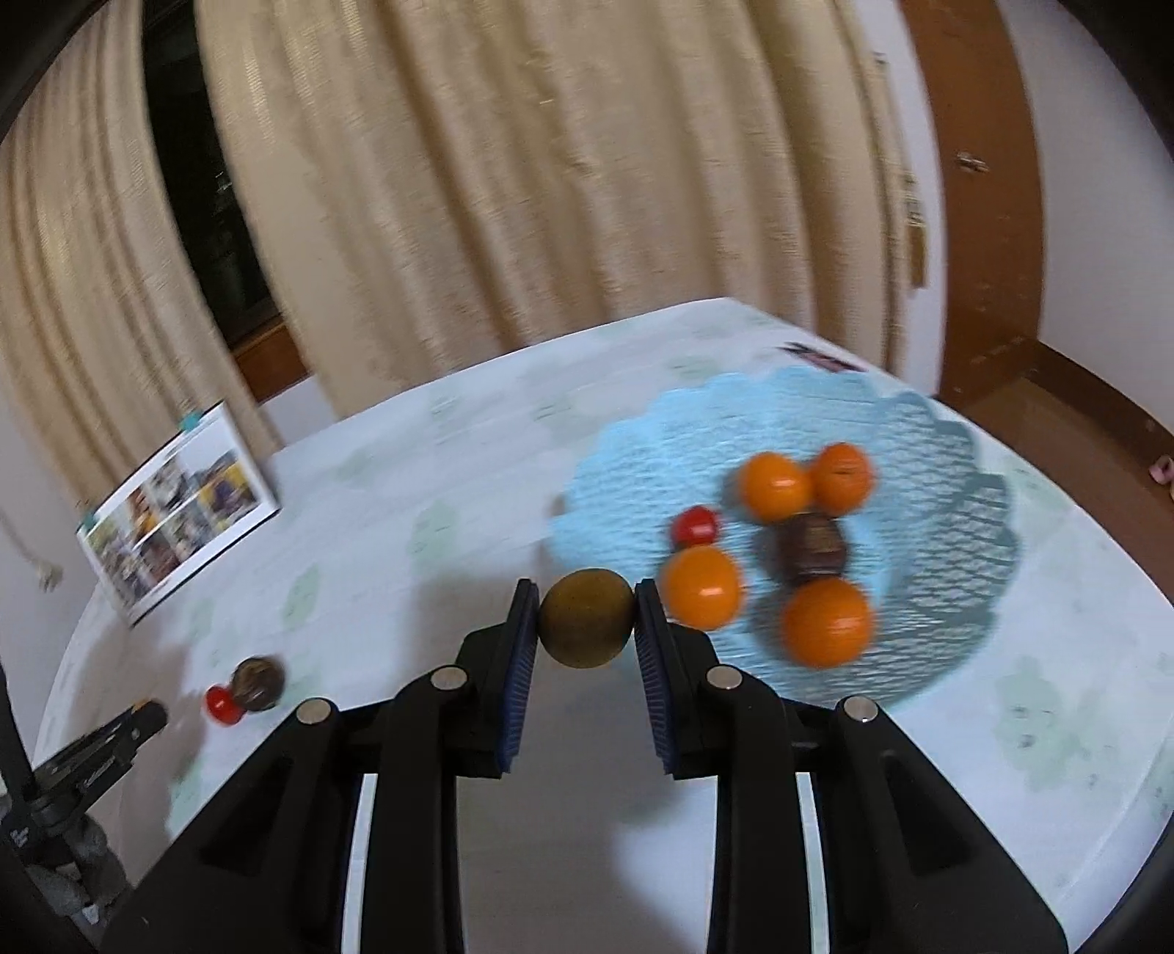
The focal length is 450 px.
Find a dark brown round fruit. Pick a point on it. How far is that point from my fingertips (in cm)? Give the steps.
Where the fingertips would meet: at (585, 605), depth ≈ 12.9 cm
Dark brown round fruit: at (588, 610), depth ≈ 11.0 cm
Forward = object depth − fingertip depth = 11.0 − 12.9 = -1.9 cm
Right of the fingertips ≈ 0.1 cm
Down from the fingertips ≈ -0.4 cm
Straight-line distance = √(forward² + right² + down²) = √((-1.9)² + 0.1² + (-0.4)²) = 1.9 cm
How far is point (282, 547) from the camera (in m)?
0.357
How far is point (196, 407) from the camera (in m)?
0.557
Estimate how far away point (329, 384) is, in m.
0.633
